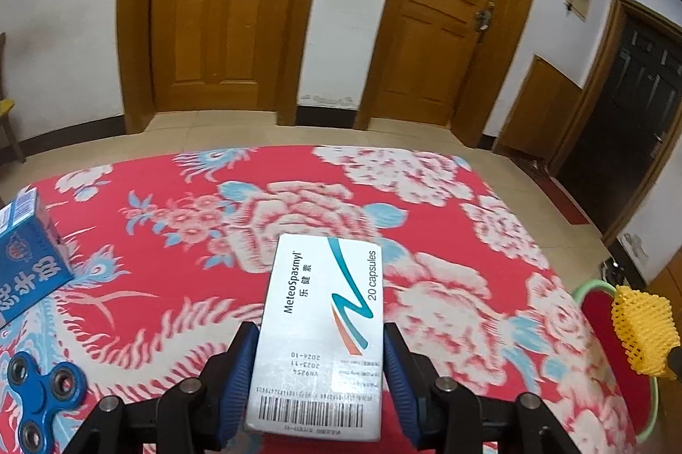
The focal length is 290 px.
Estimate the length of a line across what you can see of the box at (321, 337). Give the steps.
Physical size ~ 4.8 cm
Endpoints: (260, 331), (382, 343)
Size in the image = sqrt((382 - 260)**2 + (343 - 331)**2) = 123 px
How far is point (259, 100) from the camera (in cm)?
156.5
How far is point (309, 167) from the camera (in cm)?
27.9
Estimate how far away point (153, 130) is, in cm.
135.7
